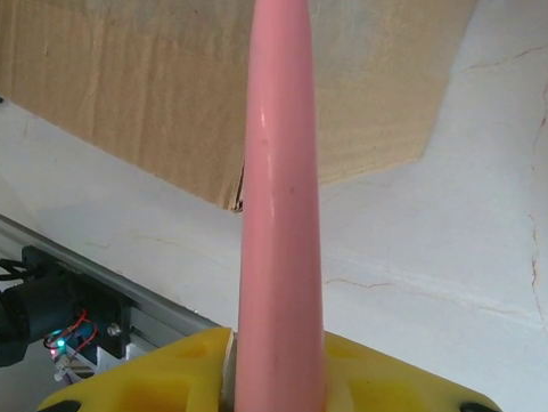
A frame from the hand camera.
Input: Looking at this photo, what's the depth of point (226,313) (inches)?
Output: roughly 14.5 inches
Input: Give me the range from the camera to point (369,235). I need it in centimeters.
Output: roughly 28.3 centimeters
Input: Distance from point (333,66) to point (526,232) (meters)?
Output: roughly 0.158 meters
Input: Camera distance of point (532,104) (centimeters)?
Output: roughly 21.9 centimeters
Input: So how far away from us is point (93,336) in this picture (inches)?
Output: roughly 18.8 inches
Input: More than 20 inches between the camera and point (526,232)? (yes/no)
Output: no
